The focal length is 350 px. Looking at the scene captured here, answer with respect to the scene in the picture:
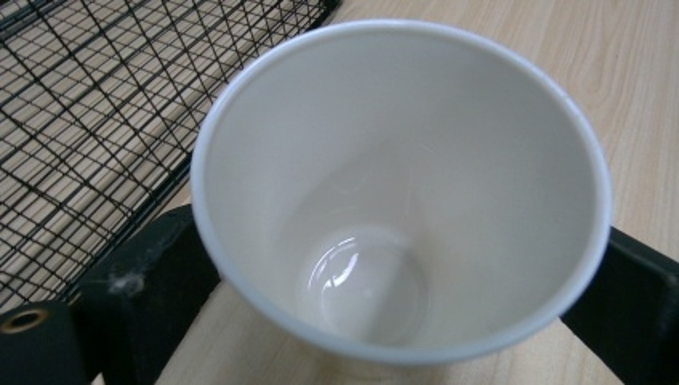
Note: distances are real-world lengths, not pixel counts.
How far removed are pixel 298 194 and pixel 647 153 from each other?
19.7cm

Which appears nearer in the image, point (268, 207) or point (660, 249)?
point (268, 207)

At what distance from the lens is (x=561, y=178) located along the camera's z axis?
0.069 meters

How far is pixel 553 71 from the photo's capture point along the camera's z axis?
219 millimetres

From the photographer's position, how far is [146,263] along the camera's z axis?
0.063 meters

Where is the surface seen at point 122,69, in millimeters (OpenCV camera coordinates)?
(-142, -80, 225)

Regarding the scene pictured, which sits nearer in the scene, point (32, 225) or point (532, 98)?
point (532, 98)

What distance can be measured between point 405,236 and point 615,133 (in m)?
0.149

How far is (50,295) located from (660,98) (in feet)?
1.099

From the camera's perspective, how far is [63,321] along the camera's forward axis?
0.176ft

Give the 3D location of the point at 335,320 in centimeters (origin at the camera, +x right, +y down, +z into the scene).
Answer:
(-0.2, 4.6, 12.6)

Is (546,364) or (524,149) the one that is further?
(546,364)

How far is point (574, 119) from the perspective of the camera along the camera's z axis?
6.7 cm

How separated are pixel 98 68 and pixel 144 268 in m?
0.228

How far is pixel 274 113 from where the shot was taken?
0.276ft

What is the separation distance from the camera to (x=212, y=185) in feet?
0.207

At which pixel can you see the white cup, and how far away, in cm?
(401,185), 11.9 cm

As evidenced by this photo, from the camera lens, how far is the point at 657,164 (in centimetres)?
18.0
